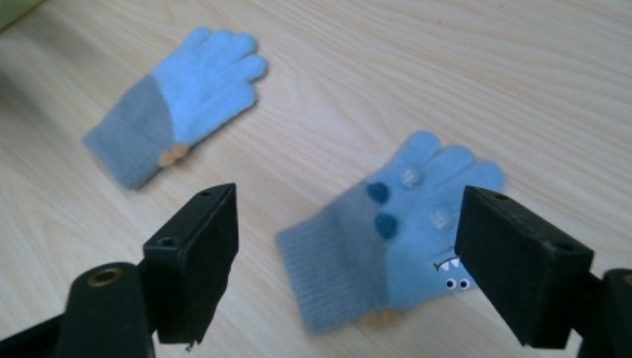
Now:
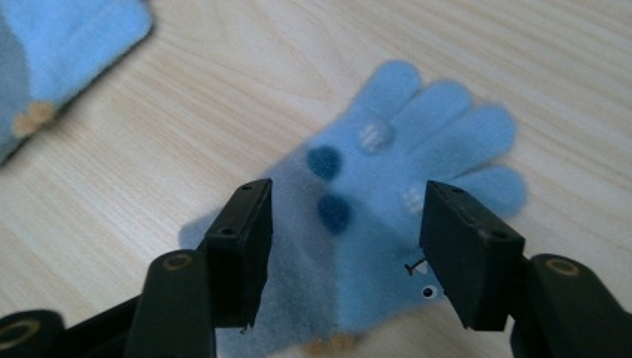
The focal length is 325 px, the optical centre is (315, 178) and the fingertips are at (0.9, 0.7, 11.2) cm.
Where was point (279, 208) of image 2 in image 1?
[345, 222]
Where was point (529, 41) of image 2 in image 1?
[510, 123]
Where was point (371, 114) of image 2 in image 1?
[409, 163]
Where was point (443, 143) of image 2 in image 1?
[456, 184]
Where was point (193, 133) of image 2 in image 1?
[281, 171]
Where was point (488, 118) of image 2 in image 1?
[485, 170]
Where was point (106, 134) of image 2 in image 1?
[217, 169]
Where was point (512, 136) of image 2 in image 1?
[502, 182]
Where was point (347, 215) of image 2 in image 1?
[394, 227]
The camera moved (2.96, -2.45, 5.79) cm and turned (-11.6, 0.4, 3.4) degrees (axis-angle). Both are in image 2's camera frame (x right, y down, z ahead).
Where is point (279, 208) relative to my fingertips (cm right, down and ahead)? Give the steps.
In image 1: (345, 222)
Lens distortion: small
Without the rotation = (345, 222) rotated by (11.6, -0.4, -3.4) degrees = (343, 154)
Parallax in x = 343 - 279 = 64 px
Pixels from centre = 343 - 315 = 28 px
Depth = (focal length · move right - pixels from centre · move ahead) / parallax = (325 · 2.96 - 28 · 5.79) / 64 = (962 - 162.12) / 64 = 799.88 / 64 = 12.5 cm
Right of the camera = (x - centre x) · depth / focal length = (279 - 315) · 12.5 / 325 = -1.4 cm
Down from the camera = (y - centre y) · depth / focal length = (208 - 178) · 12.5 / 325 = 1.2 cm
From the fingertips = (right, down, depth) - fingertips = (-1.4, 1.2, 12.5) - (0.9, 0.7, 11.2) = (-2.3, 0.5, 1.3) cm
Is that point where the fingertips would close? maybe
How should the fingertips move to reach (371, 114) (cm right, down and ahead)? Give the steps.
In image 1: (409, 163)
Lens distortion: small
Without the rotation = (409, 163) rotated by (11.6, -0.4, -3.4) degrees = (406, 90)
Parallax in x = 406 - 371 = 35 px
Pixels from centre = 406 - 315 = 91 px
Depth = (focal length · move right - pixels from centre · move ahead) / parallax = (325 · 2.96 - 91 · 5.79) / 35 = (962 - 526.89) / 35 = 435.11 / 35 = 12.4 cm
Right of the camera = (x - centre x) · depth / focal length = (371 - 315) · 12.4 / 325 = 2.1 cm
Down from the camera = (y - centre y) · depth / focal length = (114 - 178) · 12.4 / 325 = -2.4 cm
From the fingertips = (right, down, depth) - fingertips = (2.1, -2.4, 12.4) - (0.9, 0.7, 11.2) = (1.2, -3.1, 1.2) cm
Is that point where the fingertips would close? no
